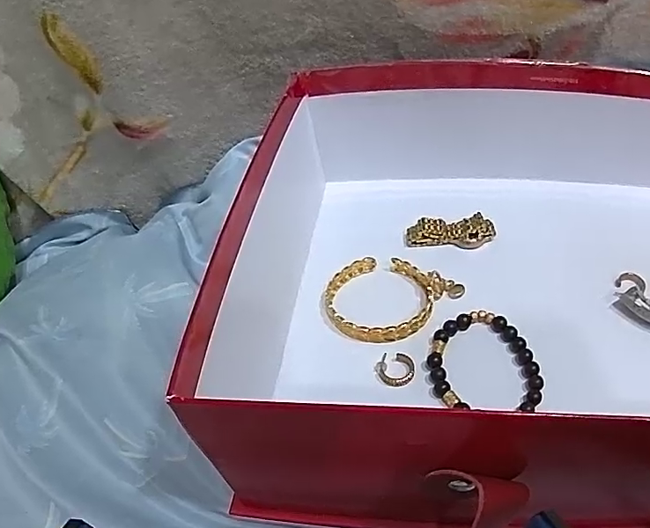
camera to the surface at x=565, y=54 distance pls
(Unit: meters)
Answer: 0.330 m
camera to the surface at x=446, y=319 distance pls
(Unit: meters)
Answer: 0.285 m
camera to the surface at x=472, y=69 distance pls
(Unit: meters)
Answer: 0.315 m
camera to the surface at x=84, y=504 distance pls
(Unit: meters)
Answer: 0.230 m
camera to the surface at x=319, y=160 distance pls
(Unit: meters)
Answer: 0.379 m
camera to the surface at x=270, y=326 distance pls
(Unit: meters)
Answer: 0.267 m
